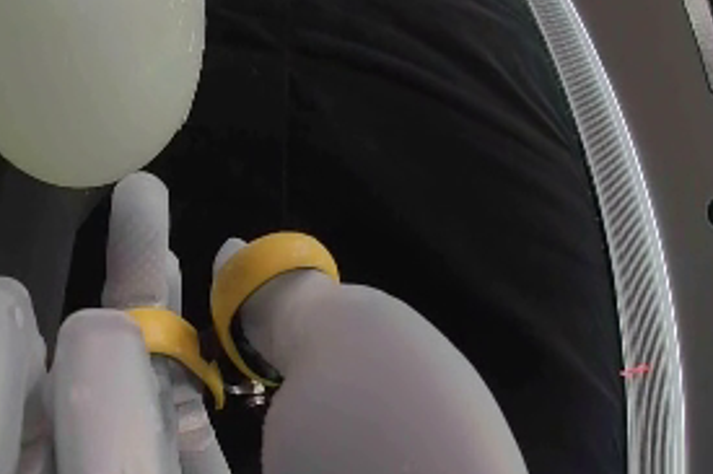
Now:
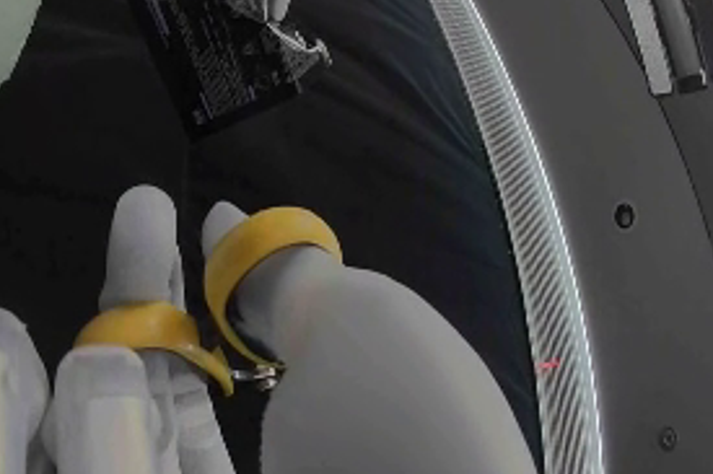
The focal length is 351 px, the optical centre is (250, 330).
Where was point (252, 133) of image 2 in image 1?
[346, 131]
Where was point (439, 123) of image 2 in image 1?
[530, 112]
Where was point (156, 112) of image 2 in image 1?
[258, 116]
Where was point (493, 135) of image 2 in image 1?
[587, 124]
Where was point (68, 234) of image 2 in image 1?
[184, 226]
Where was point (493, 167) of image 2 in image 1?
[587, 156]
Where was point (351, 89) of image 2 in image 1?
[440, 82]
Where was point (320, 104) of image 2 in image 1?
[410, 100]
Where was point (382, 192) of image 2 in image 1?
[472, 185]
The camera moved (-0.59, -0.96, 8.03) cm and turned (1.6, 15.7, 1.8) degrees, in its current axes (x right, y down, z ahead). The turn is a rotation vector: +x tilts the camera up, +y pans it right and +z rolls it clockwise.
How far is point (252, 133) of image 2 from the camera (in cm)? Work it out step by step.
In image 1: (346, 131)
Lens distortion: too large to triangulate
Estimated depth ≈ 78.9 cm
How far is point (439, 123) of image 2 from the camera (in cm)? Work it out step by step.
In image 1: (530, 112)
Lens distortion: too large to triangulate
Estimated depth ≈ 118.1 cm
